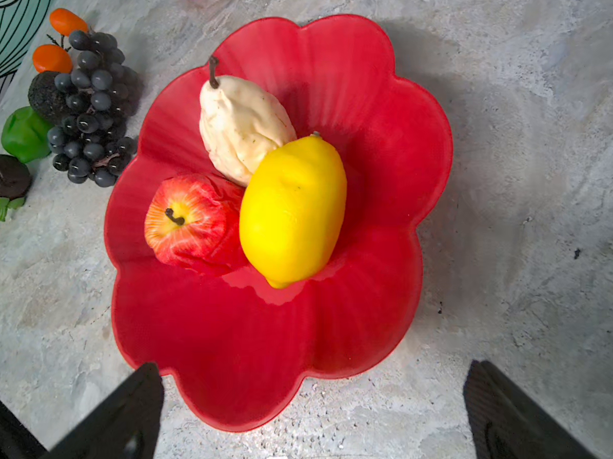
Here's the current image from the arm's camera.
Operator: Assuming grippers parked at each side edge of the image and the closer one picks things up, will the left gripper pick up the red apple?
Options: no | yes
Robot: yes
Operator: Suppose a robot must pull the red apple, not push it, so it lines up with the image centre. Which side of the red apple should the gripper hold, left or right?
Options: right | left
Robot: right
